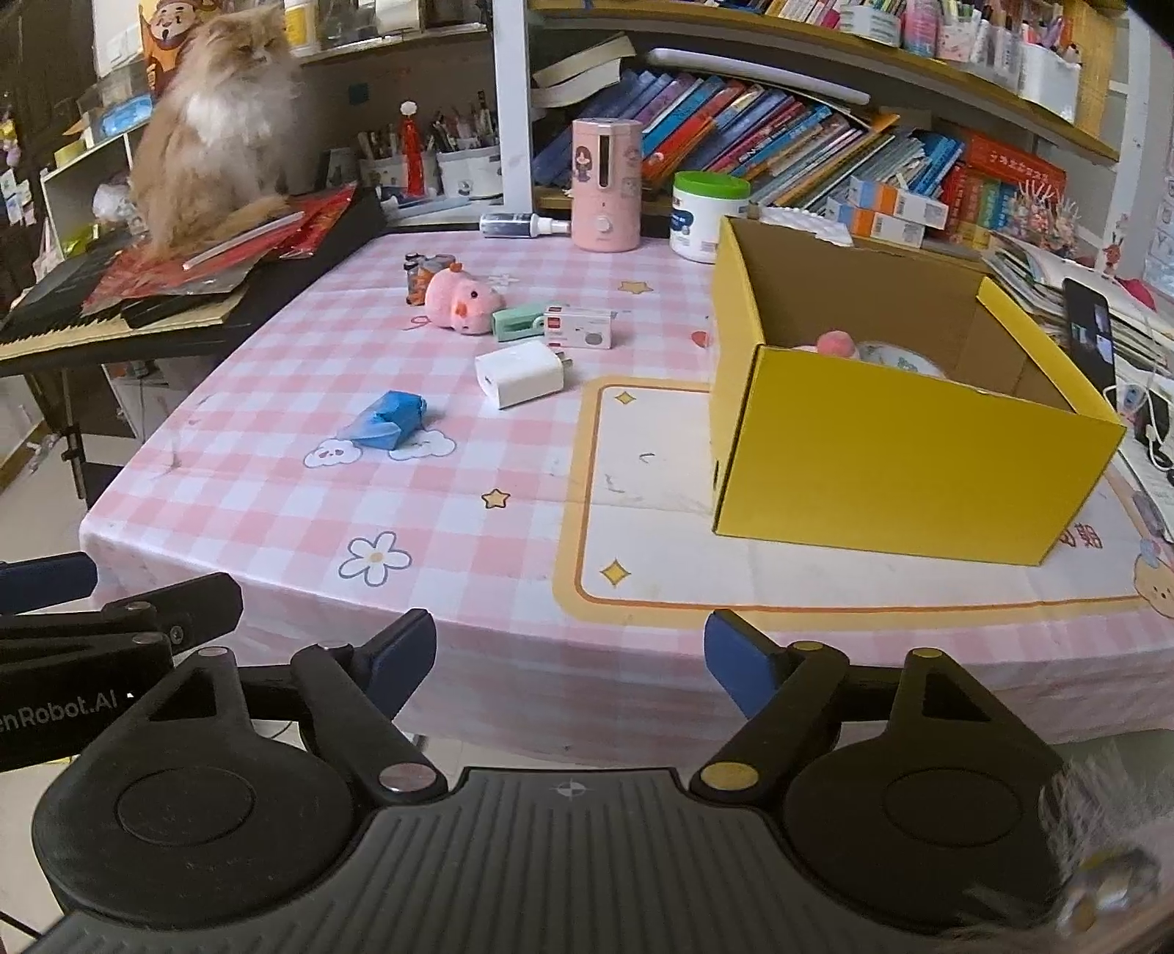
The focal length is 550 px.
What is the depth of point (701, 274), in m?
0.57
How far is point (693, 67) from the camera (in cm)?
55.3
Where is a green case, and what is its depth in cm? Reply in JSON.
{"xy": [516, 322], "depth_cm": 44.5}
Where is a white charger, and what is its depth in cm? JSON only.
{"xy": [519, 373], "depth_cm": 37.4}
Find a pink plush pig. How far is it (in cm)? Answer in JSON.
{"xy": [461, 303], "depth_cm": 44.0}
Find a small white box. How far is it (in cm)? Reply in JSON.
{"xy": [580, 329], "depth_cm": 43.4}
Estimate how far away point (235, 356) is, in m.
0.47
